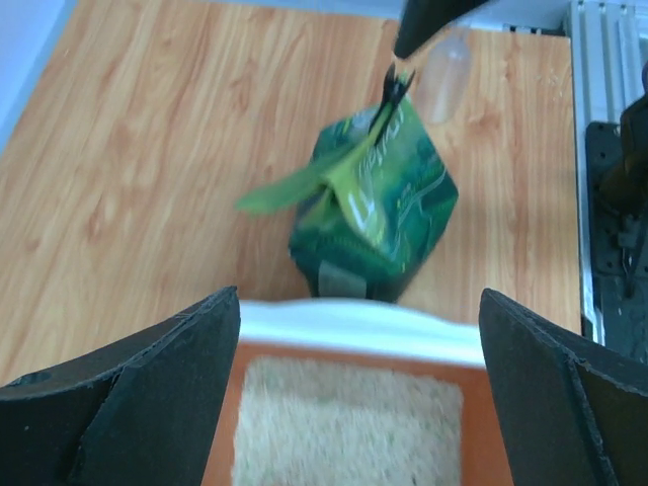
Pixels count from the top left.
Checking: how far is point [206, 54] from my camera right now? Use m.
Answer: 0.614 meters
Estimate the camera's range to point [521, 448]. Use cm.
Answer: 10.5 centimeters
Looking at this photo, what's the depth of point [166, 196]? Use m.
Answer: 0.537 meters
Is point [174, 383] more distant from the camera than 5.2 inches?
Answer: No
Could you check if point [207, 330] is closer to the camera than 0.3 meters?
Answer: Yes
